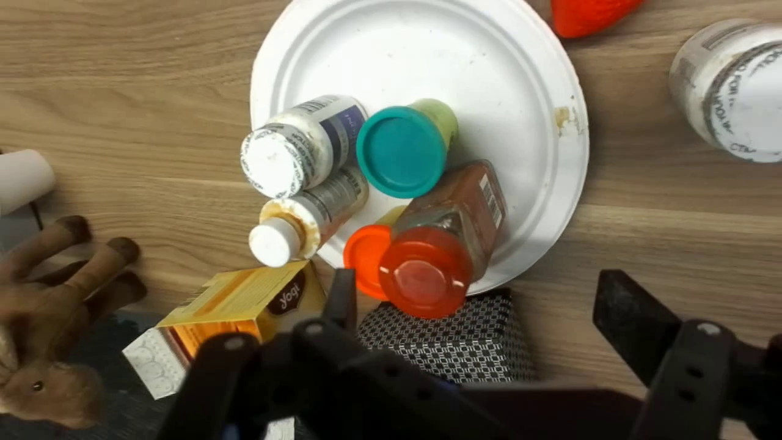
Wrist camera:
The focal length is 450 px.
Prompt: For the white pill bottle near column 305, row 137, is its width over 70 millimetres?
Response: No

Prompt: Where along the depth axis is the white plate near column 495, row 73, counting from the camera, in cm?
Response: 25.6

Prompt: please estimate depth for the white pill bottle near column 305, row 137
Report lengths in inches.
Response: 9.4

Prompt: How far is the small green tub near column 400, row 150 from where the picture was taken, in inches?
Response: 9.6

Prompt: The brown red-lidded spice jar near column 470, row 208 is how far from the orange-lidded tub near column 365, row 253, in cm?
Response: 8.2

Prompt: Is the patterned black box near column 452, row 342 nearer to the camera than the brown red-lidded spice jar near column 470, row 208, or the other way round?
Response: brown red-lidded spice jar

